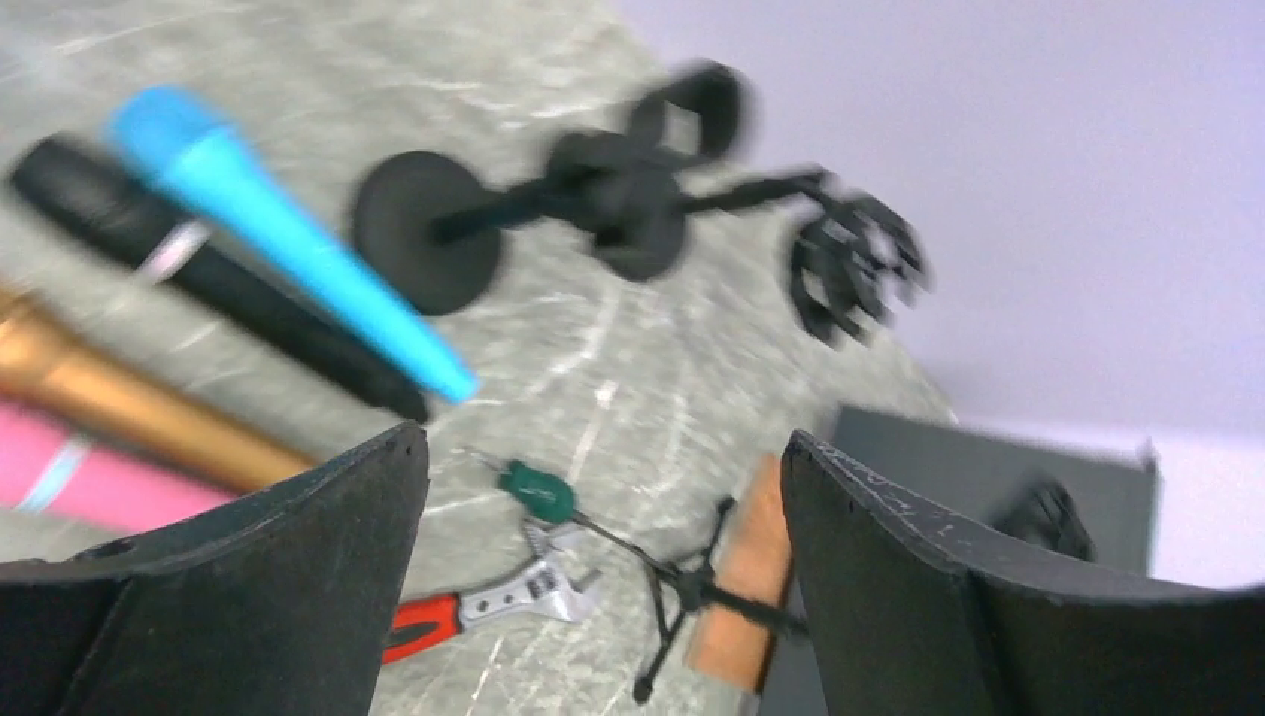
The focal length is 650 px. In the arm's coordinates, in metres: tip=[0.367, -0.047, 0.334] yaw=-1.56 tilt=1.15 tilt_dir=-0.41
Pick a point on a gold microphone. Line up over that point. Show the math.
Gold microphone: at (58, 373)
Spot straight below the gripper: (267, 428)
Offset right in the picture ≈ -0.096 m
Offset up in the picture ≈ 0.024 m
Picture right, in the arm's axes = (cos(yaw), sin(yaw)) = (cos(-1.56), sin(-1.56)) = (0.011, -1.000)
Picture up, in the arm's axes = (-sin(yaw), cos(yaw)) = (1.000, 0.011)
Move = offset right × picture right + offset up × picture up = -0.096 × (0.011, -1.000) + 0.024 × (1.000, 0.011) = (0.023, 0.096) m
Target = tip + move = (0.367, -0.047) + (0.023, 0.096) = (0.390, 0.049) m
Distance to move = √(0.023² + 0.096²) = 0.099 m
Already lined up (within 0.02 m)? 0.099 ≥ 0.02, so no
